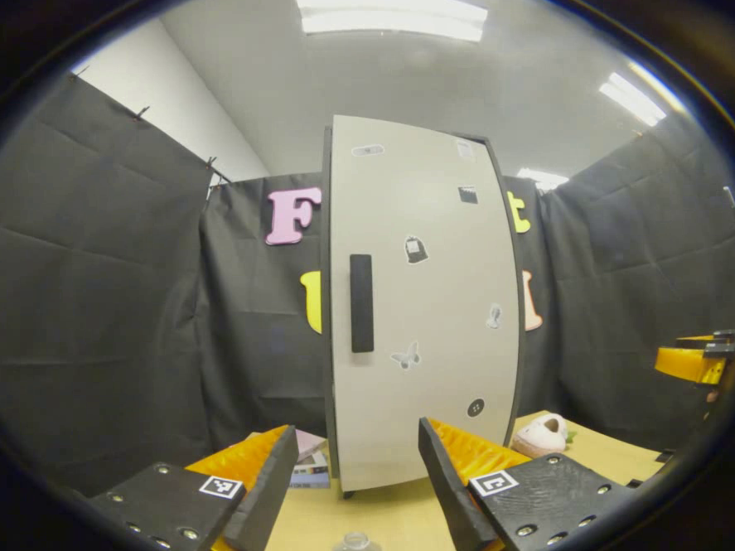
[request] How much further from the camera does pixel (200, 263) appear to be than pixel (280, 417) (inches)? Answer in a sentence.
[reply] Along the viewing axis, pixel (200, 263) lies beyond pixel (280, 417) by 8.2 inches.
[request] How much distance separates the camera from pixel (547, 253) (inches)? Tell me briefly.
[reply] The camera is separated from pixel (547, 253) by 42.3 inches.
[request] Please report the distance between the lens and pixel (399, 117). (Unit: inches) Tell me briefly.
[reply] Pixel (399, 117) is at a depth of 86.1 inches.
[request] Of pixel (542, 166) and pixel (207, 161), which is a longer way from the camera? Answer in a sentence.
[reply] Comparing how far pixel (542, 166) and pixel (207, 161) are from the camera, the farther is pixel (542, 166).
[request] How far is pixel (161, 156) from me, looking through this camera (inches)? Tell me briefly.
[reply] Pixel (161, 156) is at a depth of 33.3 inches.
